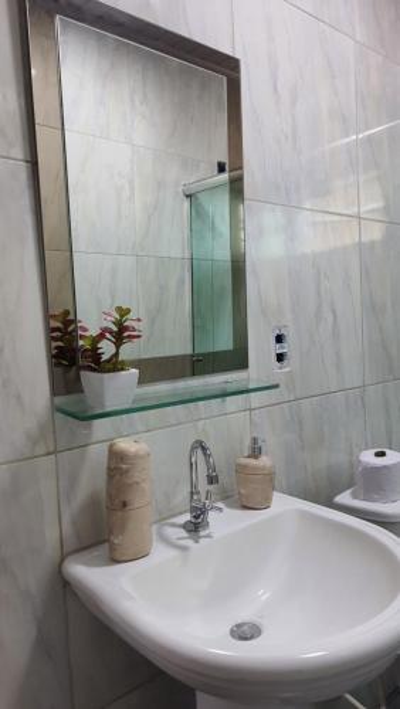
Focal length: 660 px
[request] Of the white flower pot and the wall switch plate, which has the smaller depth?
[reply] The white flower pot.
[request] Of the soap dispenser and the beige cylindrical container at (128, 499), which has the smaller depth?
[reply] The beige cylindrical container.
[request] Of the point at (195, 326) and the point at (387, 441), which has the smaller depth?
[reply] The point at (195, 326).
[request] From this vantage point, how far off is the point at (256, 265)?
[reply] 1.45 m.
